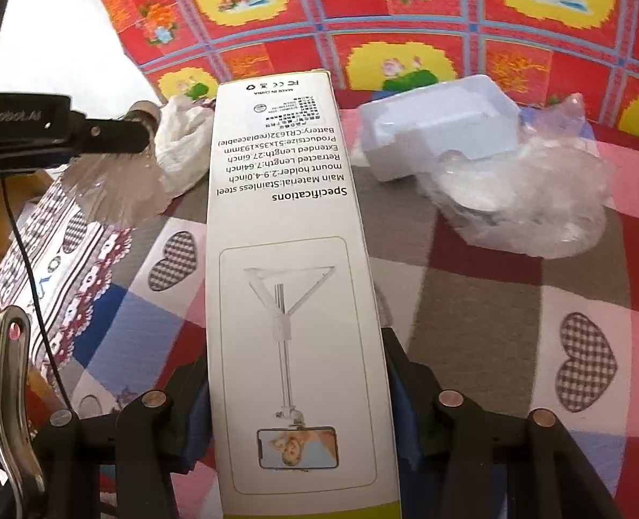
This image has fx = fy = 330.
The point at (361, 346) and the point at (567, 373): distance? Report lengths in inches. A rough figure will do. Close to 5 inches.
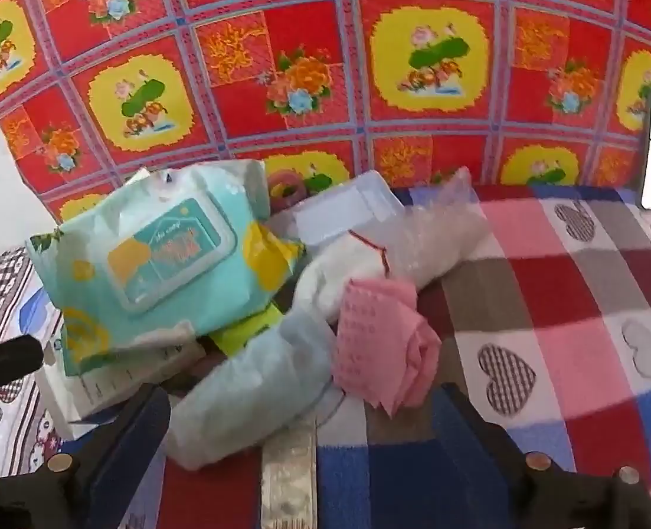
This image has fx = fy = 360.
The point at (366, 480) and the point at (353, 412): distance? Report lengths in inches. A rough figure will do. Close to 2 inches.
